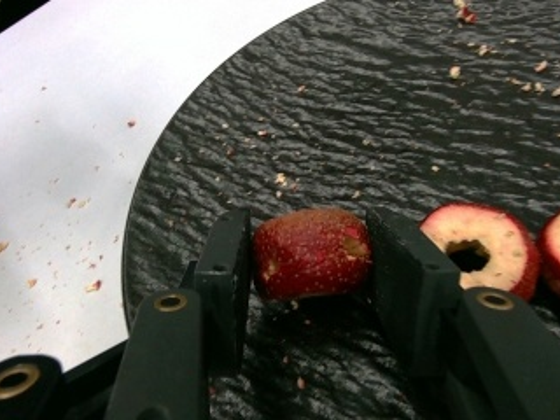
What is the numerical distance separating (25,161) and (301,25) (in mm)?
182

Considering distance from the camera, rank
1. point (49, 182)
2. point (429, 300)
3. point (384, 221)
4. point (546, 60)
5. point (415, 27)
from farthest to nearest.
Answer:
point (49, 182) → point (415, 27) → point (546, 60) → point (384, 221) → point (429, 300)

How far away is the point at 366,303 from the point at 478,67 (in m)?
0.101

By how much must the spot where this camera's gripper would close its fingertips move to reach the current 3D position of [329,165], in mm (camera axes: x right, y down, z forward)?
(11, -23, 30)

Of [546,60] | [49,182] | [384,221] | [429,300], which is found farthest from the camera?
[49,182]

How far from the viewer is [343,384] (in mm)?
99

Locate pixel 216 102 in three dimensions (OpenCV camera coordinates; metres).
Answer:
(-0.028, -0.047, 0.167)

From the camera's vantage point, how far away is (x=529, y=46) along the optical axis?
0.139m

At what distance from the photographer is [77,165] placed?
0.687 feet

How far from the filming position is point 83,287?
0.527ft

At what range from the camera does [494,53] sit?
14.3cm

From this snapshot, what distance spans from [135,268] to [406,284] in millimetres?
92

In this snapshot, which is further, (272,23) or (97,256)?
(272,23)

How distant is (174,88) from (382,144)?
0.135 m

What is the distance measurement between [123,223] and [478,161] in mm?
147

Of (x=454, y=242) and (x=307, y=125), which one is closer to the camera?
(x=454, y=242)

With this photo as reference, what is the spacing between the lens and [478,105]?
0.445 feet

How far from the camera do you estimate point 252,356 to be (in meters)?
0.108

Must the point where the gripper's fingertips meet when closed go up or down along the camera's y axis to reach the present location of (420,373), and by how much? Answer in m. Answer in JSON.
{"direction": "down", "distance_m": 0.025}

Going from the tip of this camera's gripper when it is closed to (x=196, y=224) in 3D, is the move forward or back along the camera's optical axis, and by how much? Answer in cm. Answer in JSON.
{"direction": "forward", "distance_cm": 2.6}

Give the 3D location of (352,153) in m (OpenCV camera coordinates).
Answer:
(0.027, -0.021, 0.142)

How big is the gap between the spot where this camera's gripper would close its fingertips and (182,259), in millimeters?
47

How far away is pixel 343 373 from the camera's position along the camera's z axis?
100 mm

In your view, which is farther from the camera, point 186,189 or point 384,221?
point 186,189

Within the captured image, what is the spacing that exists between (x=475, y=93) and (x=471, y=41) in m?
0.026

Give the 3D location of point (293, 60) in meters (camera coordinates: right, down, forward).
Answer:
(0.006, -0.067, 0.170)

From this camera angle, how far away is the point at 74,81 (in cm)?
26.4
